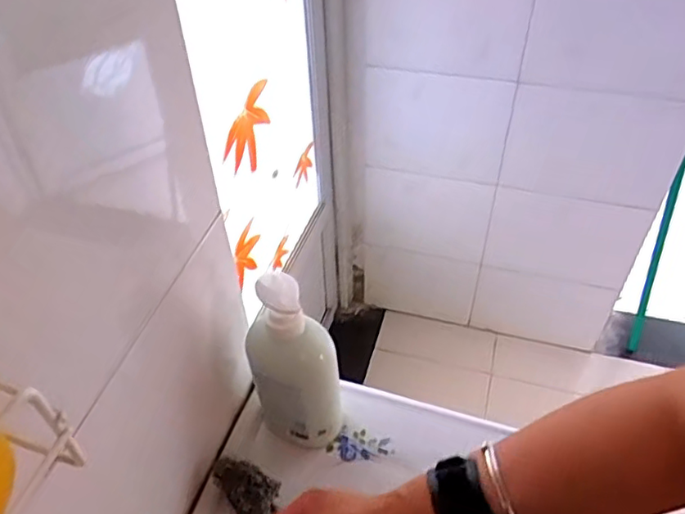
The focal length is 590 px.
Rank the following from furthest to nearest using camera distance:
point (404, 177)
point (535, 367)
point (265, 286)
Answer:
point (535, 367)
point (404, 177)
point (265, 286)

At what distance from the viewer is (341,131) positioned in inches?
51.41

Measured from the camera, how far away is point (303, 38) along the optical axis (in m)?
1.062

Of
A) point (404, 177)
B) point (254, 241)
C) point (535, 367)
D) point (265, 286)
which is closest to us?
point (265, 286)

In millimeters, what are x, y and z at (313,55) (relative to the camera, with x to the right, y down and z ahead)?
(-55, -378, 1110)

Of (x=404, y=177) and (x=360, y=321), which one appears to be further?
(x=360, y=321)

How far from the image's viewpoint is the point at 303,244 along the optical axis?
1493mm

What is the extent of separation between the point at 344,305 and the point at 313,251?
226 millimetres

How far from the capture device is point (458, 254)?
1479 millimetres

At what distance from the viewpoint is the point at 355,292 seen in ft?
5.424

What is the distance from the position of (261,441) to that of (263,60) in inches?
26.60

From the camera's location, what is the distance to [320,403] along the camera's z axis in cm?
58.7

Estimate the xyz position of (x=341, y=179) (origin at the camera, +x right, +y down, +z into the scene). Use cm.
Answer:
(-0.2, -17.9, 136.8)

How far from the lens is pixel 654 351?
5.285ft

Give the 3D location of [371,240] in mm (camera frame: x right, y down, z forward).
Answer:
(73, -43, 1512)

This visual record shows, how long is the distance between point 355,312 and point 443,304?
0.824ft

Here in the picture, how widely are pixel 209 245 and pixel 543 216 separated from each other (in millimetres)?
976

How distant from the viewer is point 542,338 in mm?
1581

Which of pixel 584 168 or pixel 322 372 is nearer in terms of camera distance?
pixel 322 372

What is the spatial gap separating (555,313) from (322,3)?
947 mm

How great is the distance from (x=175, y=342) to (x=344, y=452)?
22.2 centimetres

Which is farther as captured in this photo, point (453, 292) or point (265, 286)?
point (453, 292)

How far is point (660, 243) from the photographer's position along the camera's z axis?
1.328m
